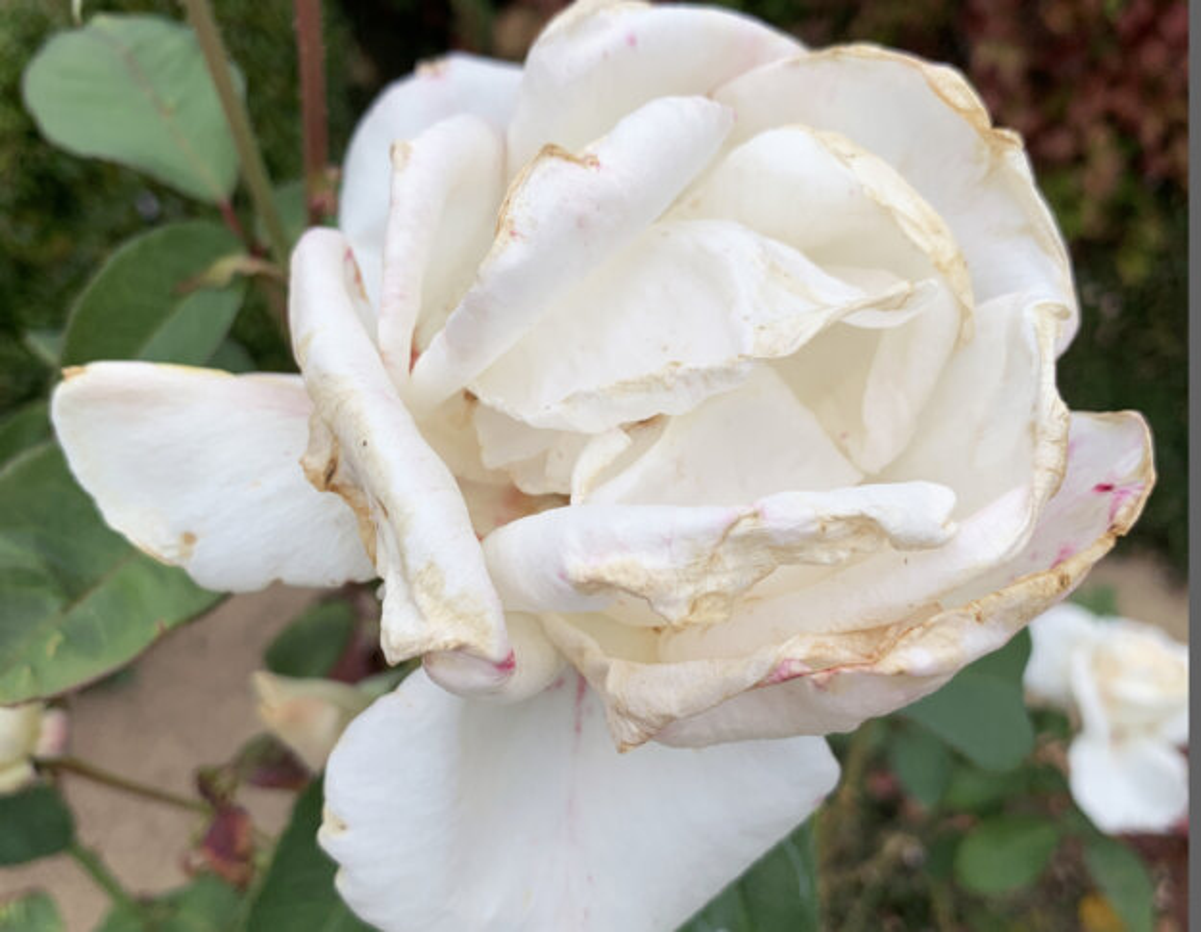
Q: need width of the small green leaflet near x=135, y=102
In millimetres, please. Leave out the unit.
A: 30
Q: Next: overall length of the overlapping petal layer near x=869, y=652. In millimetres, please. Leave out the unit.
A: 74
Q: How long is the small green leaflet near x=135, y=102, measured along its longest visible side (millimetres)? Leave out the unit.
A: 44
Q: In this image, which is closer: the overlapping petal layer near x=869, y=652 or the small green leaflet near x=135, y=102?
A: overlapping petal layer
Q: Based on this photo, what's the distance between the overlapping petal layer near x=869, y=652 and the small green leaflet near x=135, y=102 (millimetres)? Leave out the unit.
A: 191
